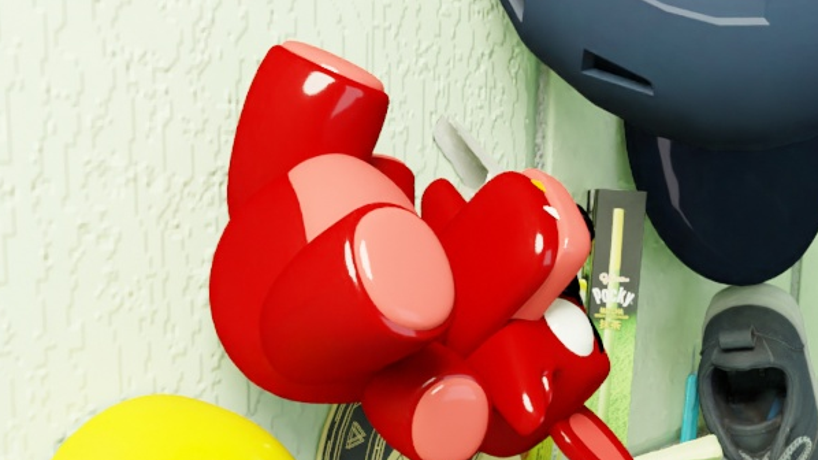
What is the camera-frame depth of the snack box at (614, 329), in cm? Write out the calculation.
Opposite edges: (624, 190), (619, 439)
Real size parallel to the image plane ≈ 13.8 cm
Apparent size = √((624 - 619)² + (439 - 190)²) = 249 px
Focal length ≈ 1260 px
Distance = focal length · real size / apparent size = 1260 · 13.8 / 249 = 69.8 cm
